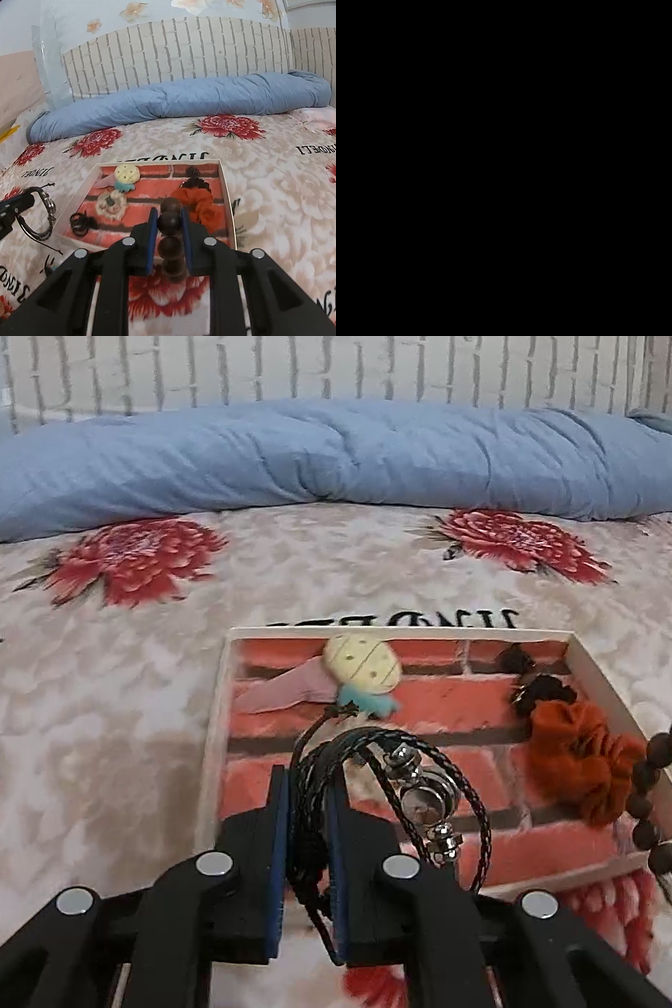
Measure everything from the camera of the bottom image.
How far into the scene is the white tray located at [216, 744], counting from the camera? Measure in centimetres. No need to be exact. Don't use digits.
Twenty-nine centimetres

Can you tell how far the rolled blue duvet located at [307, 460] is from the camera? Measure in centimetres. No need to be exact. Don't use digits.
Sixty-five centimetres

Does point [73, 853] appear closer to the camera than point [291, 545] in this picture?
Yes

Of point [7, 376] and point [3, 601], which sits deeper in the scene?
Point [7, 376]

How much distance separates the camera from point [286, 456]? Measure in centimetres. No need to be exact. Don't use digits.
Sixty-five centimetres

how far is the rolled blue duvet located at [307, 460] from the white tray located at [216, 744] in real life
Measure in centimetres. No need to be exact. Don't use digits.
Fifty-three centimetres

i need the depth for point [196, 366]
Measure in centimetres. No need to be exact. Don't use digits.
Eighty-five centimetres

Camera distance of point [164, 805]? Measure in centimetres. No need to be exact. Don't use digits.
Twenty-seven centimetres

